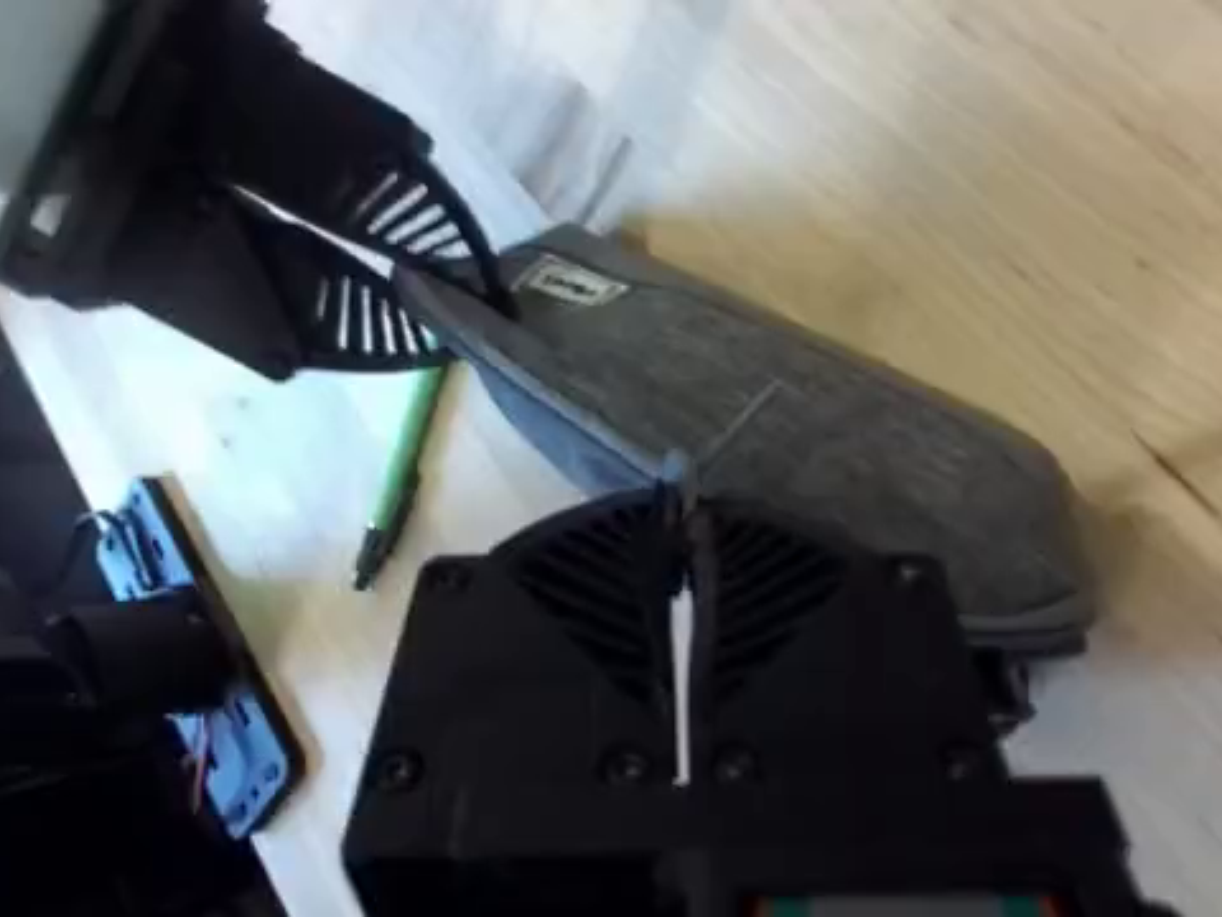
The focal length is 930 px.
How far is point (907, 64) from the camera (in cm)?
29.4
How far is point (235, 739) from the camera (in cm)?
48.3
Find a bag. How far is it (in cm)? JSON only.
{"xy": [869, 459], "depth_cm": 23.6}
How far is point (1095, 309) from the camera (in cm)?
26.5
